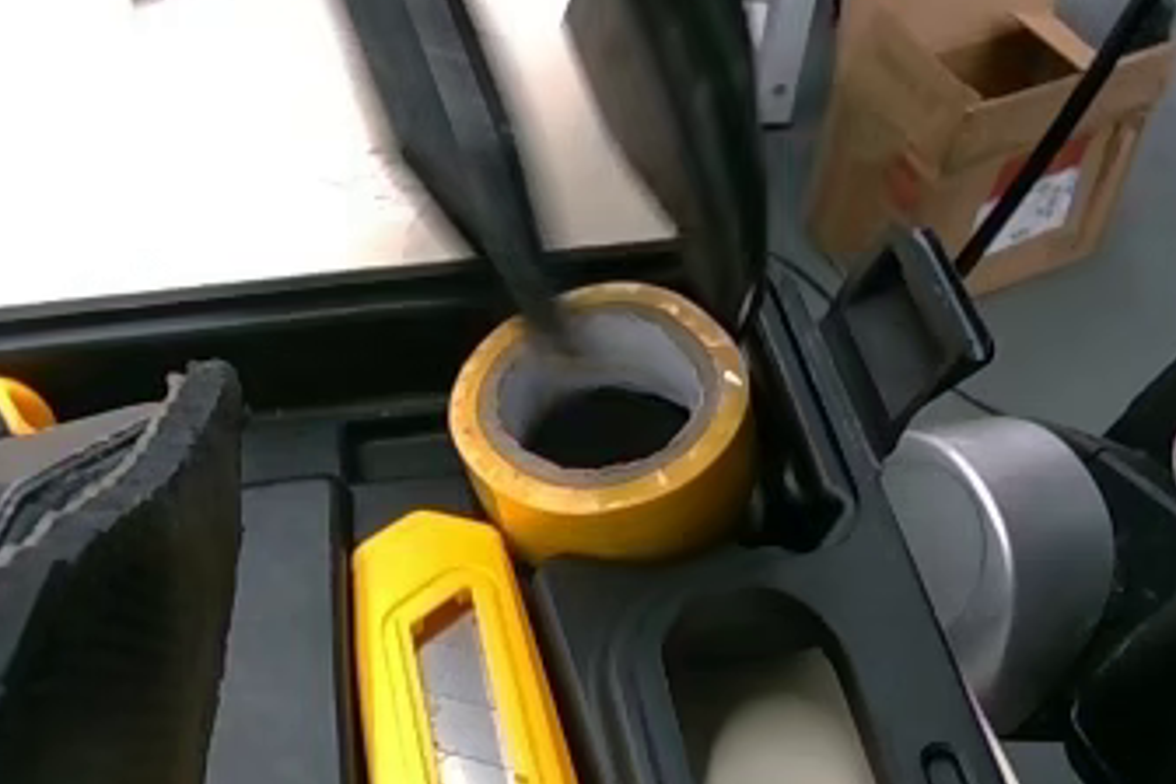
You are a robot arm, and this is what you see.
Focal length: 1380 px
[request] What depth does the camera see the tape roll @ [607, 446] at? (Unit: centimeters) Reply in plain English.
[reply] Measured from the camera, the tape roll @ [607, 446] is 23.6 cm away.
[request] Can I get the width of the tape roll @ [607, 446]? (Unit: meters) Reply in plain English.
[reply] The tape roll @ [607, 446] measures 0.047 m across.
